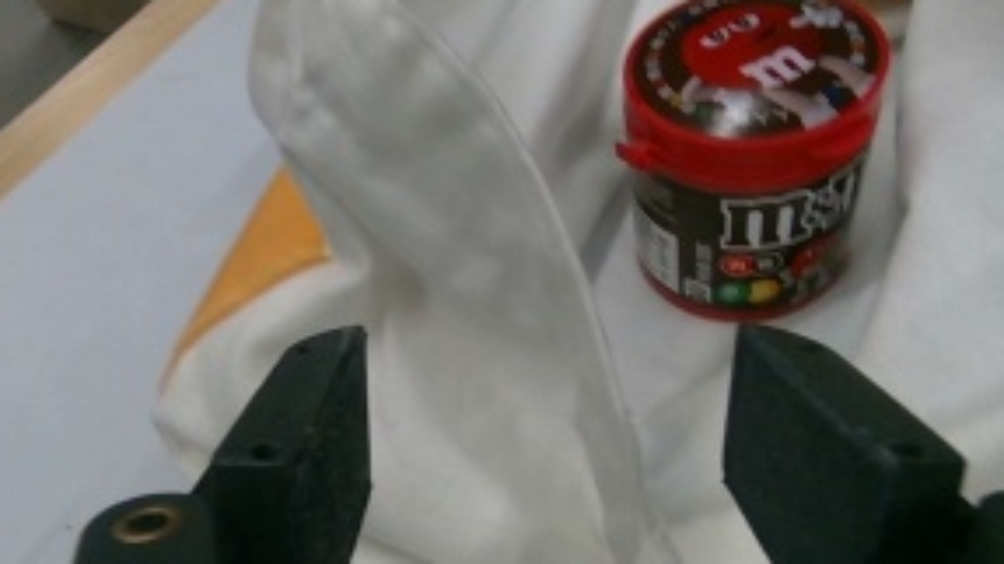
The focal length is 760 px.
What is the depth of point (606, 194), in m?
0.25
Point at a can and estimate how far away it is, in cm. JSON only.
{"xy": [757, 68], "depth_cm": 18.4}
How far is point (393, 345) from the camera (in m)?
0.17
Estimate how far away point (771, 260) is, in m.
0.21
